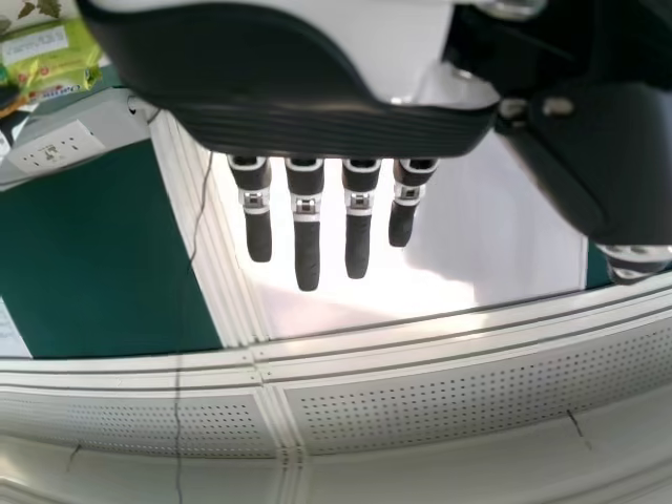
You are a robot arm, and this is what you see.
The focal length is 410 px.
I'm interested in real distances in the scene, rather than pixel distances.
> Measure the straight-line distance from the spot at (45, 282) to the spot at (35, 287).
1.7 inches
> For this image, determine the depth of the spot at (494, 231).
28.1 inches
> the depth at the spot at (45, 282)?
30.9 inches
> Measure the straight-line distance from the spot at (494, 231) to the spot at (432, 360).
11.5 inches
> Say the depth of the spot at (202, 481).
35.3 inches
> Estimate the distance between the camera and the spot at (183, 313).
31.4 inches
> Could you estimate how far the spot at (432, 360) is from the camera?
31.8 inches
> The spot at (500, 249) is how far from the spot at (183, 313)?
25.1 inches
